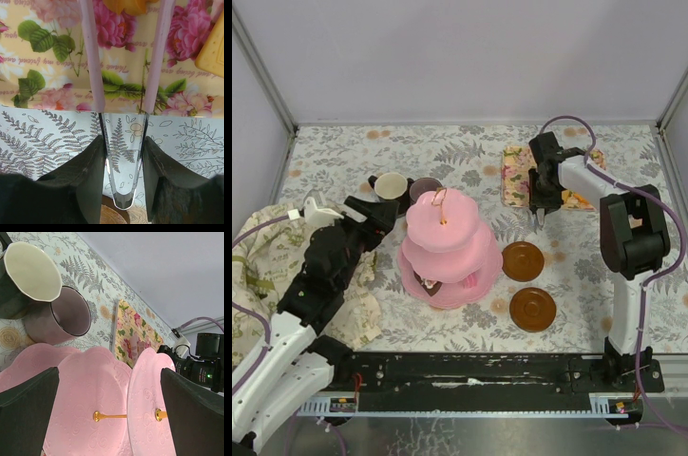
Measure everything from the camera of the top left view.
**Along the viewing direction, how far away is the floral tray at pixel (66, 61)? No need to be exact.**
~14 cm

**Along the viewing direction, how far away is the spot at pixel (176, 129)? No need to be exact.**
~16 cm

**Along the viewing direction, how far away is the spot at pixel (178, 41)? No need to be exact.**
~13 cm

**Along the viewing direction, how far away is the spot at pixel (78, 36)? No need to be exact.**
~13 cm

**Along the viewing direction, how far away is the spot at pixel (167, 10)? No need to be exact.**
~11 cm

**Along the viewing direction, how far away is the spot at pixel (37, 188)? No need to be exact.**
~4 cm

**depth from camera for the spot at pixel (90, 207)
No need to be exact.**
~7 cm

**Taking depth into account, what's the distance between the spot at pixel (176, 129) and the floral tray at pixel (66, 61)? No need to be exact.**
~10 cm

